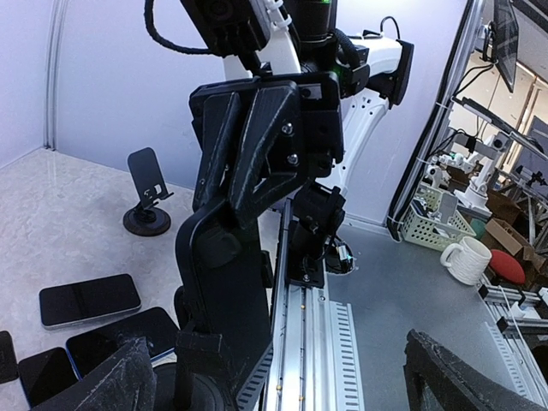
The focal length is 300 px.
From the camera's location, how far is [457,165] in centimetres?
106.2

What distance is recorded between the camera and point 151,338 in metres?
0.33

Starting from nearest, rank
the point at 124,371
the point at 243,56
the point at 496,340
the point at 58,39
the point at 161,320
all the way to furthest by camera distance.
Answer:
the point at 124,371 → the point at 243,56 → the point at 161,320 → the point at 496,340 → the point at 58,39

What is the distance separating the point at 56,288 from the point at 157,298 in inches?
6.00

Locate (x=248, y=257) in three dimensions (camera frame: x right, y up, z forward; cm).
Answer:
(-1.4, -2.8, 16.5)

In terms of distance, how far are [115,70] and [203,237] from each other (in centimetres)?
73.9

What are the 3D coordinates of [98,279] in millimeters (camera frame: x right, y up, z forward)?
(-257, -107, 382)

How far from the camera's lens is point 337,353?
392 mm

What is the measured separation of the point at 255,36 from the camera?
0.459 ft

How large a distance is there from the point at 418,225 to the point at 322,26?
0.62 metres

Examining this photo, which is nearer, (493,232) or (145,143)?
(145,143)

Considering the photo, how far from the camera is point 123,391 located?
0.241ft

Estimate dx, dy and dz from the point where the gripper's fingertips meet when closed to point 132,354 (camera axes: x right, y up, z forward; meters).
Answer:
(-0.047, 0.004, -0.013)

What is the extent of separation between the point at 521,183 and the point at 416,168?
11.923 ft

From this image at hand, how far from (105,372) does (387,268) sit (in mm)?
621

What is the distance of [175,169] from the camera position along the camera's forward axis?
76.2 cm

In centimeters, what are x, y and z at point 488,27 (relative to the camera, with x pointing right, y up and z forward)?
(37.1, 31.0, 36.9)

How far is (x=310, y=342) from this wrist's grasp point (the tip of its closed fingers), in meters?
0.34

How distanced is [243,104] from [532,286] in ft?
10.51

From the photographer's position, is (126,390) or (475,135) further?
(475,135)

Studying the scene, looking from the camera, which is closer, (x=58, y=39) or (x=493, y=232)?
(x=58, y=39)

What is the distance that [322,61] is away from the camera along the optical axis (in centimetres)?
24.7

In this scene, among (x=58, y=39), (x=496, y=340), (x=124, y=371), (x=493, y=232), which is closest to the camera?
(x=124, y=371)

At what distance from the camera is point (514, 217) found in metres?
2.75

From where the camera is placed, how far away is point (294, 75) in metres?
0.18

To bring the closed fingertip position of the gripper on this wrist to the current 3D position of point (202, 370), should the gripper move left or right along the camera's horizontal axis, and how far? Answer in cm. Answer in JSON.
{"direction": "left", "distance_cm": 3.6}

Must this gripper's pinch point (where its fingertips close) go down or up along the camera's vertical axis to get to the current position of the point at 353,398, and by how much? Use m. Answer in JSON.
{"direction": "down", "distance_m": 0.197}
